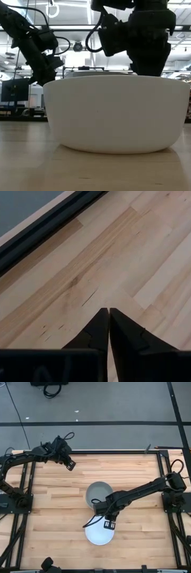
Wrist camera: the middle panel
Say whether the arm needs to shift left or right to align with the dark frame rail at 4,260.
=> Left for the dark frame rail at 4,260.
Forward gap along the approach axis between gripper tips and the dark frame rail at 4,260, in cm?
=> I'd say 9.9 cm.
